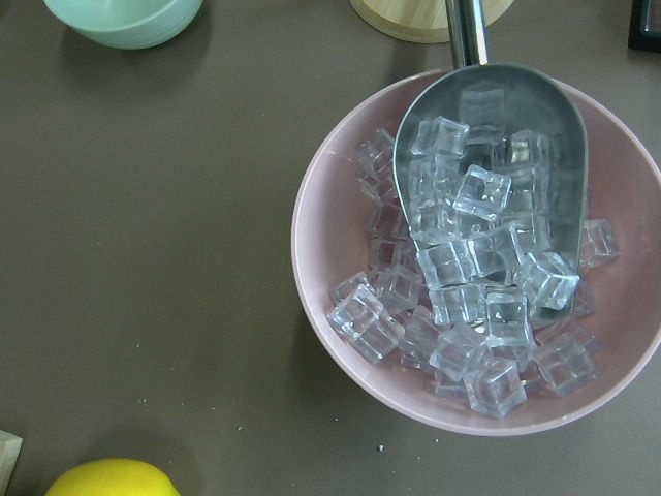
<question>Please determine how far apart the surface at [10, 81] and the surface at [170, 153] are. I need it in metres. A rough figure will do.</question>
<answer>My estimate is 0.17 m.</answer>
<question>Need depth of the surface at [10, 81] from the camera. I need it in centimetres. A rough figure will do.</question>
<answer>I'd estimate 42 cm.</answer>
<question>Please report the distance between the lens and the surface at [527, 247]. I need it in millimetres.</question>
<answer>It's 254 mm away.</answer>
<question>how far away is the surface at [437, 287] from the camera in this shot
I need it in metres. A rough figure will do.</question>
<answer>Estimated at 0.26 m.</answer>
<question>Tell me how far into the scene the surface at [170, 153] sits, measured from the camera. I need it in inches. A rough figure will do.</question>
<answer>15 in, roughly.</answer>
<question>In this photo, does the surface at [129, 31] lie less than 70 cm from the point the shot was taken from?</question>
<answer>yes</answer>
